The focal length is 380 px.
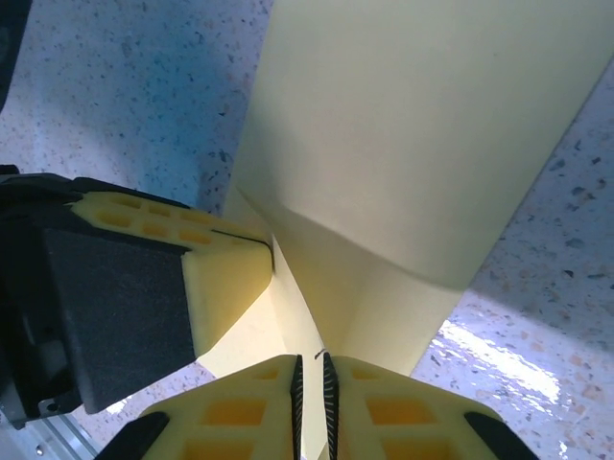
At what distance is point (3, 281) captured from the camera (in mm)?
93

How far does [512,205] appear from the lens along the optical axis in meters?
0.101

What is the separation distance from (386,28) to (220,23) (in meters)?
0.065

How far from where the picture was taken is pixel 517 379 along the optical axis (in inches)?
4.35

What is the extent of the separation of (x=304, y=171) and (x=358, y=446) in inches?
3.75

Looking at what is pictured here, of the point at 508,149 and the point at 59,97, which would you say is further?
the point at 59,97

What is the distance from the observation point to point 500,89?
96 millimetres

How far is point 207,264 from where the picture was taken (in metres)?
0.107

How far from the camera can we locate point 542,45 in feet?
0.295

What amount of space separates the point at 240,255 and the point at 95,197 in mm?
51

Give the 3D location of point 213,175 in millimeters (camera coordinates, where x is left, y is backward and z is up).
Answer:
(40, -157, 24)

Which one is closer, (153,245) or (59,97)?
(153,245)

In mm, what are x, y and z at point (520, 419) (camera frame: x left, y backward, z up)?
(-64, -113, -56)

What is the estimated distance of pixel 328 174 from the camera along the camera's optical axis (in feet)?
0.421

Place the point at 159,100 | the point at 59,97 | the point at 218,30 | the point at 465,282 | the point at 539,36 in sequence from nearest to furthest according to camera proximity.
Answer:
the point at 539,36 → the point at 465,282 → the point at 218,30 → the point at 159,100 → the point at 59,97

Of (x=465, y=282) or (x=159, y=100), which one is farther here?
(x=159, y=100)

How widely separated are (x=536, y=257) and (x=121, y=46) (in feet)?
0.611

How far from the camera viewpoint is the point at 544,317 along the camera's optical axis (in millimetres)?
103

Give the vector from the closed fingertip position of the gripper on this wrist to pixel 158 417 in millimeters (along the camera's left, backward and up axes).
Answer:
(26, 31, 4)

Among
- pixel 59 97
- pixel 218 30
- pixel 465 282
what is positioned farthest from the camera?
pixel 59 97

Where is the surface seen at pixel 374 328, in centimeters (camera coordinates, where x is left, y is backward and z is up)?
(-2.3, -13.2, -3.3)

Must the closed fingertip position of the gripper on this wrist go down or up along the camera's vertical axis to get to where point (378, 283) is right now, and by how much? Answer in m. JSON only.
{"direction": "up", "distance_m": 0.018}

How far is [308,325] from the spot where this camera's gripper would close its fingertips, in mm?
55

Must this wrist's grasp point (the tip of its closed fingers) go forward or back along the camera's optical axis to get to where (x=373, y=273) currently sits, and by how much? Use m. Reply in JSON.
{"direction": "forward", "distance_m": 0.035}

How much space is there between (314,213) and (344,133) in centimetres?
3.0

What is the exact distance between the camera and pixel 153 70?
0.162 metres

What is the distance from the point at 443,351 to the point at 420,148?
2.56 inches
